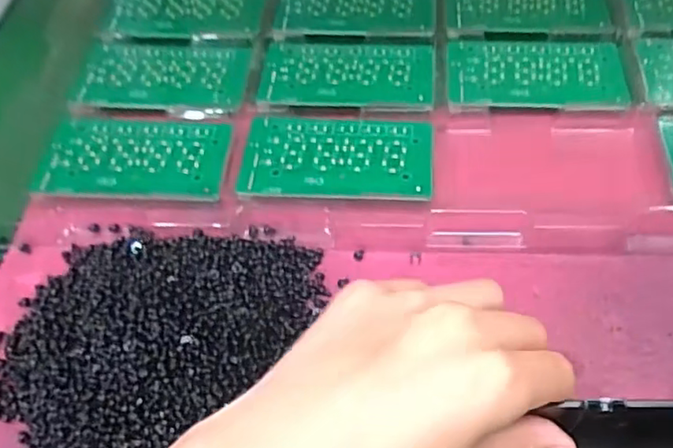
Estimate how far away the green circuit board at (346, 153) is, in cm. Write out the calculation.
Edges: (242, 156), (432, 162)
Real size ≈ 10.6 cm
Size in the image = √((432 - 242)² + (162 - 156)²) = 190 px
Focal length ≈ 620 px
Distance = focal length · real size / size in the image = 620 · 10.6 / 190 = 34.6 cm
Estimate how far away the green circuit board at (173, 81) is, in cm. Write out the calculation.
Edges: (82, 74), (246, 80)
Real size ≈ 10.3 cm
Size in the image = √((246 - 82)² + (80 - 74)²) = 164 px
Distance = focal length · real size / size in the image = 620 · 10.3 / 164 = 38.9 cm
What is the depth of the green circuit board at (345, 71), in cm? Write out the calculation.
Edges: (261, 74), (433, 76)
Real size ≈ 10.6 cm
Size in the image = √((433 - 261)² + (76 - 74)²) = 172 px
Distance = focal length · real size / size in the image = 620 · 10.6 / 172 = 38.2 cm
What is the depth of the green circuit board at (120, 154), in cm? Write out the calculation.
Edges: (44, 155), (226, 161)
Real size ≈ 10.3 cm
Size in the image = √((226 - 44)² + (161 - 155)²) = 182 px
Distance = focal length · real size / size in the image = 620 · 10.3 / 182 = 35.1 cm
